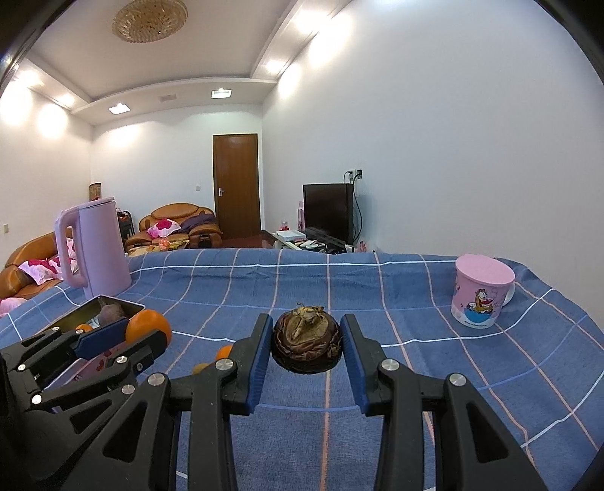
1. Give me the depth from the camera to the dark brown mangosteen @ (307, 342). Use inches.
About 4.2 in
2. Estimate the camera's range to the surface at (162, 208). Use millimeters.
About 3357 mm
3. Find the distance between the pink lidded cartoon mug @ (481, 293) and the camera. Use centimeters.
About 24.4 cm
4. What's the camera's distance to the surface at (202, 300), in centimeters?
About 38.0 cm
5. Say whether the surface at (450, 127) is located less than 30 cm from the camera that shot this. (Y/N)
N
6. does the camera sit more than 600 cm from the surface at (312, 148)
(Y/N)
N
